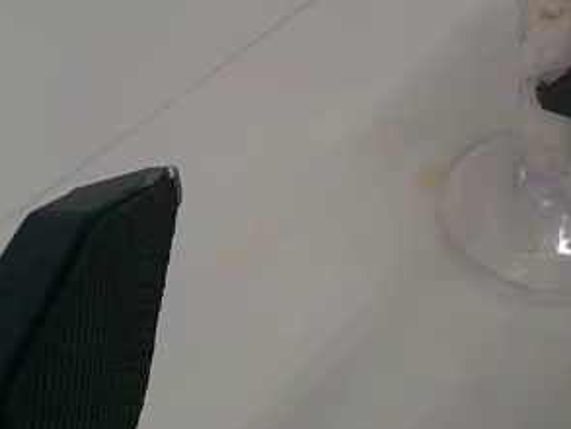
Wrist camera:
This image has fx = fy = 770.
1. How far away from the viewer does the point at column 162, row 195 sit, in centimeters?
About 9.9cm from the camera.
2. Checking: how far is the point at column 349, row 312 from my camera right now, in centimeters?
Around 22.7cm.
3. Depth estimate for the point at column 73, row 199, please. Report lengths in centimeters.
Around 8.8cm.
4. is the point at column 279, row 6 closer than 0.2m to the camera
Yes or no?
No.
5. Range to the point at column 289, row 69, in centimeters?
30.0cm from the camera.
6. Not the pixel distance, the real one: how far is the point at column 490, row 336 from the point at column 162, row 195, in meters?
Best guess: 0.137m.
